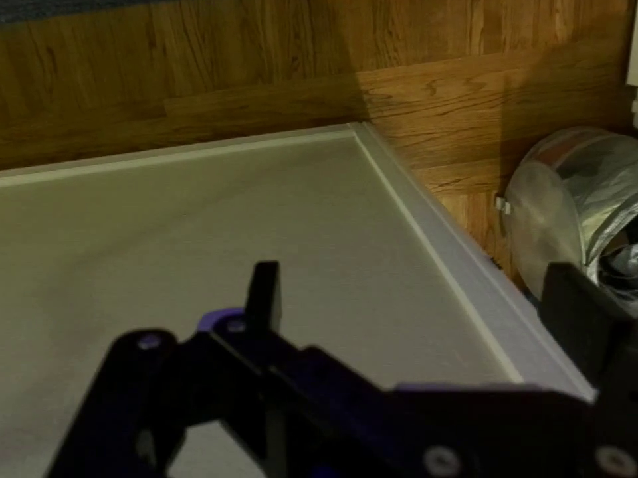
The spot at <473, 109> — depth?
150.2 centimeters.

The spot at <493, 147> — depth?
155.5 centimeters.

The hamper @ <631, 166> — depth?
121.6 centimeters.

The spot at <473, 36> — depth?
141.5 centimeters.

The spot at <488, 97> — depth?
149.3 centimeters.

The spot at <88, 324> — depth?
59.9 centimeters.

